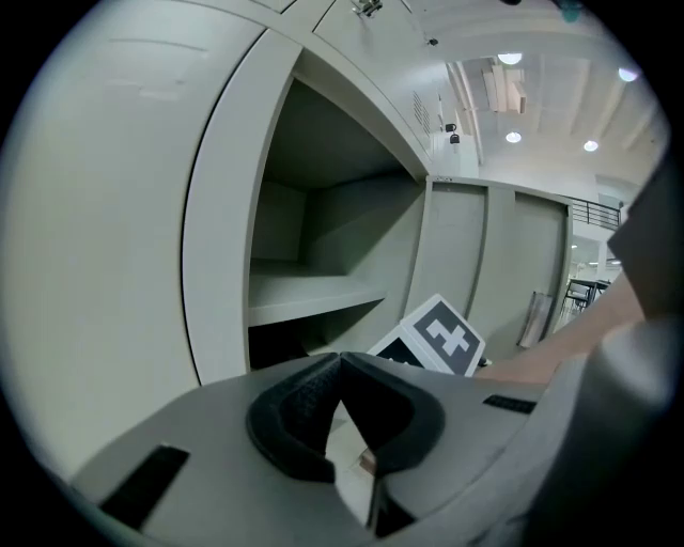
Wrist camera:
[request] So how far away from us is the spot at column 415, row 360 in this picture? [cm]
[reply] 8.9 cm.
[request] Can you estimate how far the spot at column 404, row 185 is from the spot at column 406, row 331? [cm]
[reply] 27.7 cm.
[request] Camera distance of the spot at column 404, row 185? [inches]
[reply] 10.6 in.
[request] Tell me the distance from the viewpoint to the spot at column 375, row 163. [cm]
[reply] 25.9 cm.
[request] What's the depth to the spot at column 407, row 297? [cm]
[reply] 27.1 cm.
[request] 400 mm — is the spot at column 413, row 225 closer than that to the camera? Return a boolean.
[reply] True
